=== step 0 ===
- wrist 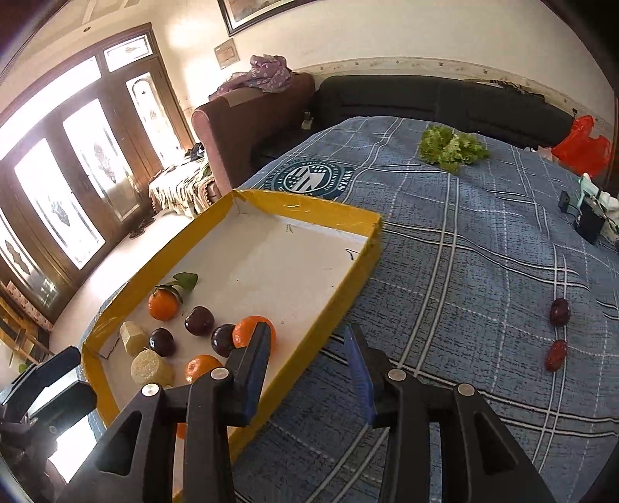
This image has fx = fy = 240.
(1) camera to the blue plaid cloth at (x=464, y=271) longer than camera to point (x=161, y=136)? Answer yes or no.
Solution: no
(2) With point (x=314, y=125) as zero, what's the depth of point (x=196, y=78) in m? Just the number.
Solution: 0.50
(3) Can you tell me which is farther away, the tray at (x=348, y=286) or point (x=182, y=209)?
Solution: point (x=182, y=209)
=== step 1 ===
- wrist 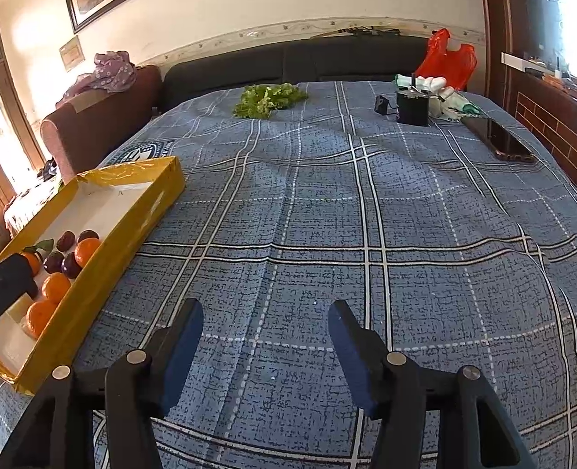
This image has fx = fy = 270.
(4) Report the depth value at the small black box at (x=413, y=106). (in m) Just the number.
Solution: 0.36
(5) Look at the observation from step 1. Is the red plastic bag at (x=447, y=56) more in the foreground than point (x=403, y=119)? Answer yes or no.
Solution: no
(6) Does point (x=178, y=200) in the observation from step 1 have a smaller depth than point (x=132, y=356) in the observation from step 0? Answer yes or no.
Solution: no
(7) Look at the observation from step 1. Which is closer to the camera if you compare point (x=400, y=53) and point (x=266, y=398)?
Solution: point (x=266, y=398)
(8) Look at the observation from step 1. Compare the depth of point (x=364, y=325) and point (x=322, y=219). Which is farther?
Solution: point (x=322, y=219)
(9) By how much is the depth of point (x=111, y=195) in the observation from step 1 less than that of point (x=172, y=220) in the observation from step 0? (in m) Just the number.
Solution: 1.76
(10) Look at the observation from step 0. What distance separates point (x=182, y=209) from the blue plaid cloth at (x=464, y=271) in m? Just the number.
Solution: 2.20
